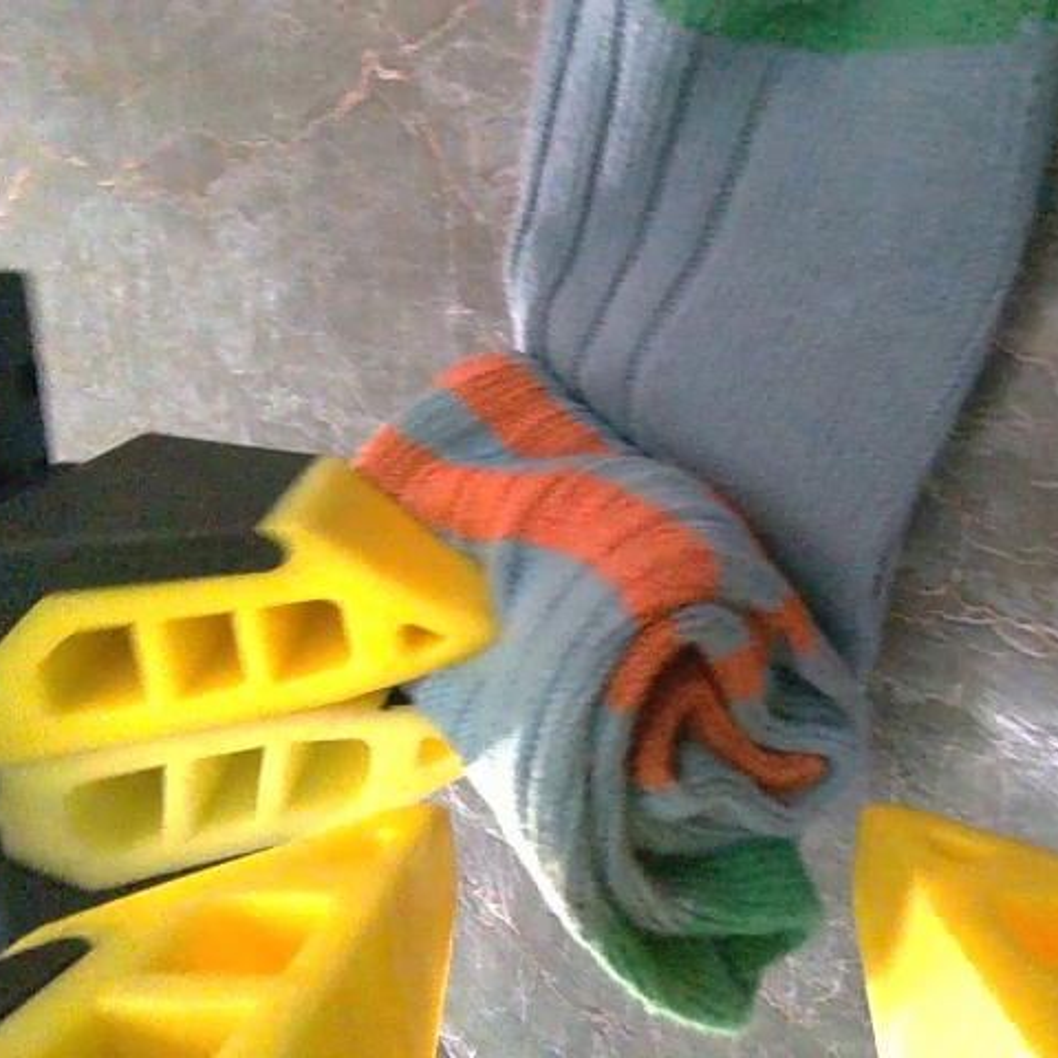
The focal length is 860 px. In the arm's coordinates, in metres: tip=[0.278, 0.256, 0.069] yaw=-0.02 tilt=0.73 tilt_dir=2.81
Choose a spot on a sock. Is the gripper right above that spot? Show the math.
Sock: at (779, 197)
Going straight down, the gripper lands at: (713, 805)
Error right in the image ≈ -0.013 m, ignoring height (the point only appears right of the landing spot because of the viewpoint)
Error up in the image ≈ 0.071 m
Image right, in the arm's axes = (cos(yaw), sin(yaw)) = (cos(-0.02), sin(-0.02)) = (1.000, -0.020)
Image up, in the arm's axes = (-sin(yaw), cos(yaw)) = (0.020, 1.000)
Move = error right × image right + error up × image up = -0.013 × (1.000, -0.020) + 0.071 × (0.020, 1.000) = (-0.012, 0.071) m
Goal = tip + move = (0.278, 0.256) + (-0.012, 0.071) = (0.266, 0.327) m
Distance to move = √((-0.012)² + 0.071²) = 0.072 m
Lined up (within 0.02 m)? 0.072 ≥ 0.02, so no
